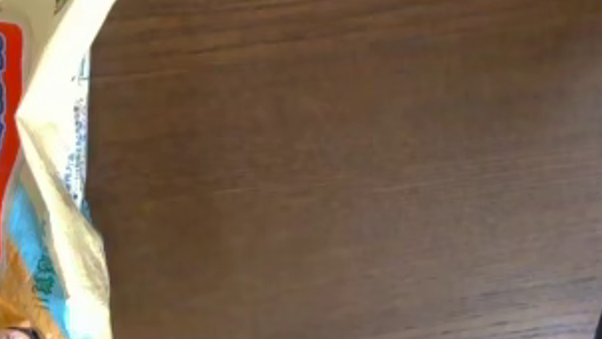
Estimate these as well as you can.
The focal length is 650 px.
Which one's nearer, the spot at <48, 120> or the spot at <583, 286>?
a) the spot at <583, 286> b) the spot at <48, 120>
b
